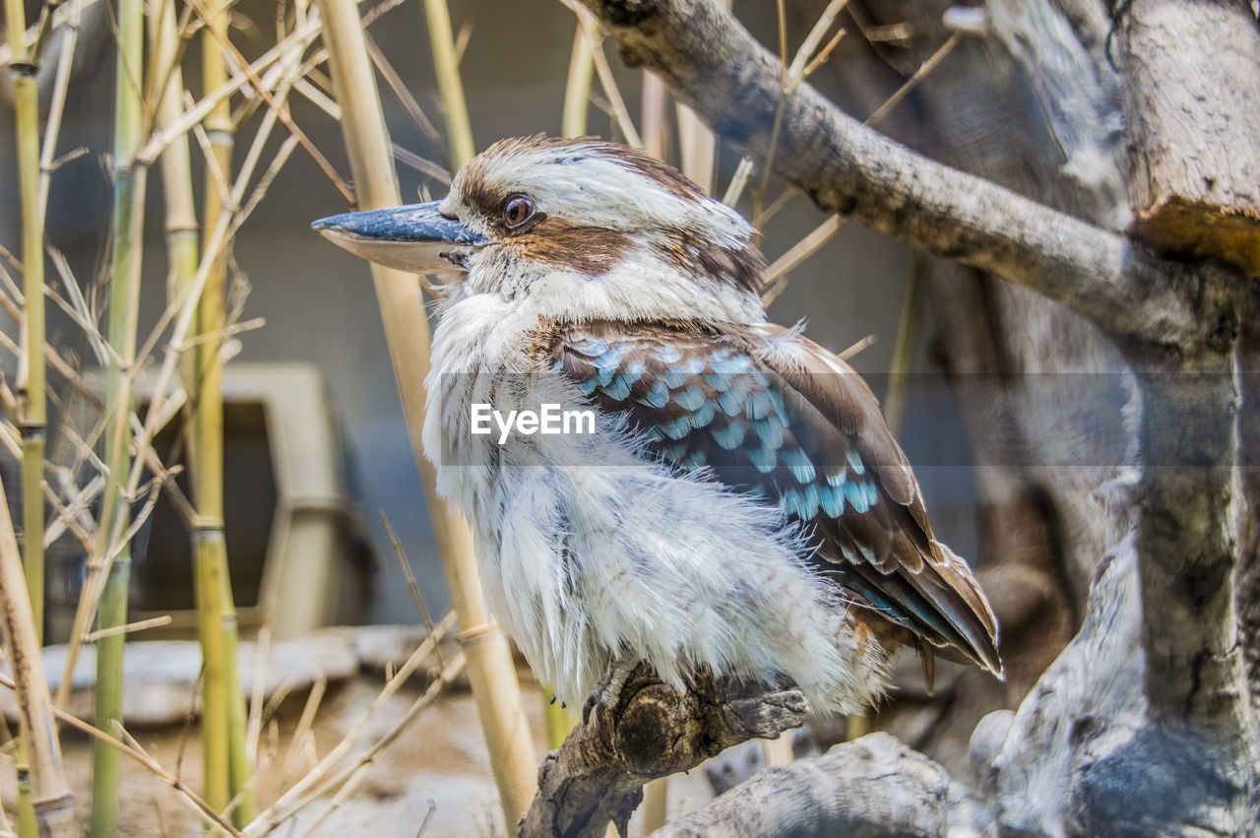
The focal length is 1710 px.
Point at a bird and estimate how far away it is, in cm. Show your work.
Location: (675, 442)
Endpoints: (449, 195), (882, 689)
Size in the image = √((882 − 449)² + (689 − 195)²) = 657 px
Actual size ≈ 21.5 cm
Distance = focal length × actual size ÷ size in the image = 1710 × 21.5 ÷ 657 = 56.0 cm
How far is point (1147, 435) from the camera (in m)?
0.59
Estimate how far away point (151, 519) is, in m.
0.66
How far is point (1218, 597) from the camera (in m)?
0.59
